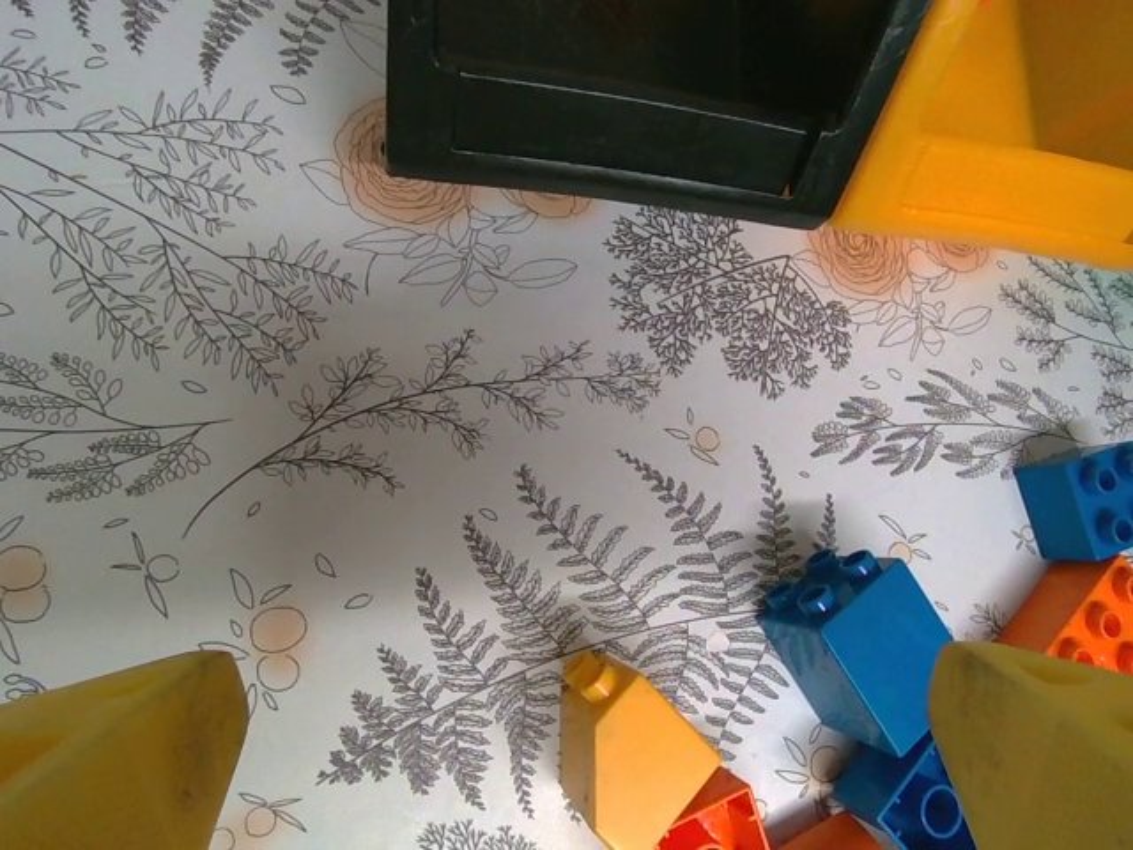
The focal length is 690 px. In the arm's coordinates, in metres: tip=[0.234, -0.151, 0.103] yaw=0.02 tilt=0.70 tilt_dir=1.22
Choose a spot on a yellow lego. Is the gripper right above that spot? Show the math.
Yellow lego: at (634, 760)
Where the gripper would land: (483, 623)
Gap right in the image ≈ 0.029 m
Gap up in the image ≈ -0.029 m
Image right, in the arm's axes = (cos(yaw), sin(yaw)) = (cos(0.02), sin(0.02)) = (1.000, 0.020)
Image up, in the arm's axes = (-sin(yaw), cos(yaw)) = (-0.020, 1.000)
Move = gap right * image right + gap up * image up = 0.029 * (1.000, 0.020) + (-0.029) * (-0.020, 1.000) = (0.030, -0.028) m
Goal = tip + move = (0.234, -0.151) + (0.030, -0.028) = (0.264, -0.179) m
Distance to move = sqrt(0.030^2 + (-0.028)^2) = 0.041 m
Lined up (within 0.02 m)? 0.041 >= 0.02, so no
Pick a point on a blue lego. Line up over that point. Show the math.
Blue lego: at (855, 629)
Where the gripper would land: (483, 623)
Gap right in the image ≈ 0.089 m
Gap up in the image ≈ -0.003 m
Image right, in the arm's axes = (cos(yaw), sin(yaw)) = (cos(0.02), sin(0.02)) = (1.000, 0.020)
Image up, in the arm's axes = (-sin(yaw), cos(yaw)) = (-0.020, 1.000)
Move = gap right * image right + gap up * image up = 0.089 * (1.000, 0.020) + (-0.003) * (-0.020, 1.000) = (0.089, -0.001) m
Goal = tip + move = (0.234, -0.151) + (0.089, -0.001) = (0.323, -0.152) m
Distance to move = sqrt(0.089^2 + (-0.001)^2) = 0.089 m
Lined up to begin with (within 0.02 m)? 0.089 >= 0.02, so no
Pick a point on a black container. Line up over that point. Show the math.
Black container: at (726, 107)
Where the gripper would land: (483, 623)
Gap right in the image ≈ 0.052 m
Gap up in the image ≈ 0.125 m
Image right, in the arm's axes = (cos(yaw), sin(yaw)) = (cos(0.02), sin(0.02)) = (1.000, 0.020)
Image up, in the arm's axes = (-sin(yaw), cos(yaw)) = (-0.020, 1.000)
Move = gap right * image right + gap up * image up = 0.052 * (1.000, 0.020) + 0.125 * (-0.020, 1.000) = (0.049, 0.126) m
Goal = tip + move = (0.234, -0.151) + (0.049, 0.126) = (0.283, -0.025) m
Distance to move = sqrt(0.049^2 + 0.126^2) = 0.135 m
Lined up to begin with (within 0.02 m)? 0.135 >= 0.02, so no
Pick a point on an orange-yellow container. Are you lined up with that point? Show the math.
Orange-yellow container: at (1009, 181)
Where the gripper would land: (483, 623)
Gap right in the image ≈ 0.141 m
Gap up in the image ≈ 0.119 m
Image right, in the arm's axes = (cos(yaw), sin(yaw)) = (cos(0.02), sin(0.02)) = (1.000, 0.020)
Image up, in the arm's axes = (-sin(yaw), cos(yaw)) = (-0.020, 1.000)
Move = gap right * image right + gap up * image up = 0.141 * (1.000, 0.020) + 0.119 * (-0.020, 1.000) = (0.139, 0.122) m
Goal = tip + move = (0.234, -0.151) + (0.139, 0.122) = (0.373, -0.029) m
Distance to move = sqrt(0.139^2 + 0.122^2) = 0.185 m
Lined up (within 0.02 m)? 0.185 >= 0.02, so no
